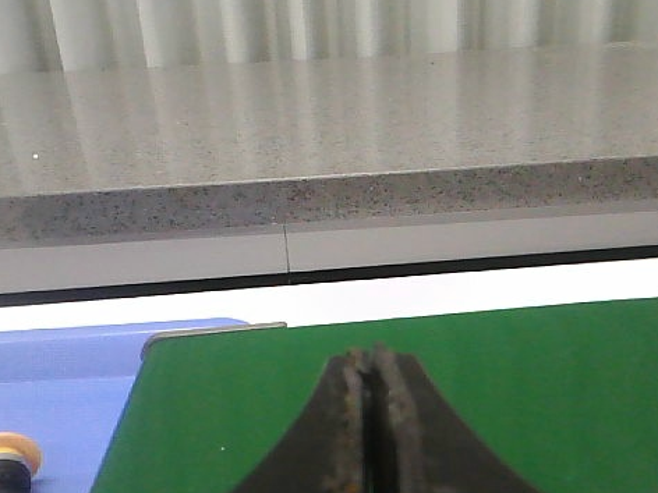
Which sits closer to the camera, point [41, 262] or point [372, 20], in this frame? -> Point [41, 262]
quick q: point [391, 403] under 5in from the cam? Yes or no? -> Yes
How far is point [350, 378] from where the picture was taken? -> Approximately 4.1in
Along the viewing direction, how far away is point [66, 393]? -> Approximately 17.8in
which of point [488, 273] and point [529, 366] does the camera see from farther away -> Point [488, 273]
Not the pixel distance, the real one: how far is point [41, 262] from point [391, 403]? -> Approximately 20.8in
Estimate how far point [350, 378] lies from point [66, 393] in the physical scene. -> Approximately 15.5in
